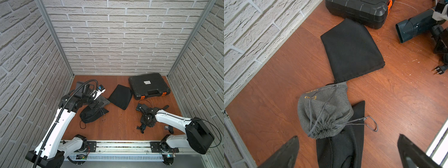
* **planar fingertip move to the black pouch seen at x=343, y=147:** left by 17 mm / down by 190 mm
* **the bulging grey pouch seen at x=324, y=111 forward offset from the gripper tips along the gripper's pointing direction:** 117 mm
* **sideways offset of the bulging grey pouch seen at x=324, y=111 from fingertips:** left by 57 mm
